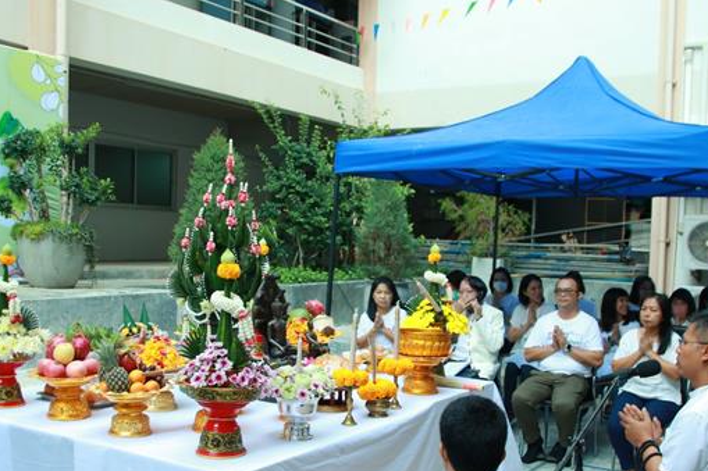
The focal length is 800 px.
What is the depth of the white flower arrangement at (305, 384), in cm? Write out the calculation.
Edge pixels: (268, 382), (333, 381)
Physical size across the view ≈ 26.4 cm
Size in the image = √((333 - 268)² + (382 - 381)²) = 65 px
Distance = focal length × physical size / size in the image = 800 × 26.4 / 65 = 324.9 cm
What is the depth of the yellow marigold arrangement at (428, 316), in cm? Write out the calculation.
Edge pixels: (401, 320), (468, 329)
Physical size across the view ≈ 36.7 cm
Size in the image = √((468 - 401)² + (329 - 320)²) = 68 px
Distance = focal length × physical size / size in the image = 800 × 36.7 / 68 = 431.8 cm
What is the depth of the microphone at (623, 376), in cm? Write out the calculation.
Edge pixels: (597, 378), (660, 365)
Physical size across the view ≈ 22.7 cm
Size in the image = √((660 - 597)² + (378 - 365)²) = 64 px
Distance = focal length × physical size / size in the image = 800 × 22.7 / 64 = 283.8 cm
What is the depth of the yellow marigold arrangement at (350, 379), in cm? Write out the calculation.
Edge pixels: (331, 376), (369, 378)
Physical size across the view ≈ 17.5 cm
Size in the image = √((369 - 331)² + (378 - 376)²) = 38 px
Distance = focal length × physical size / size in the image = 800 × 17.5 / 38 = 368.4 cm
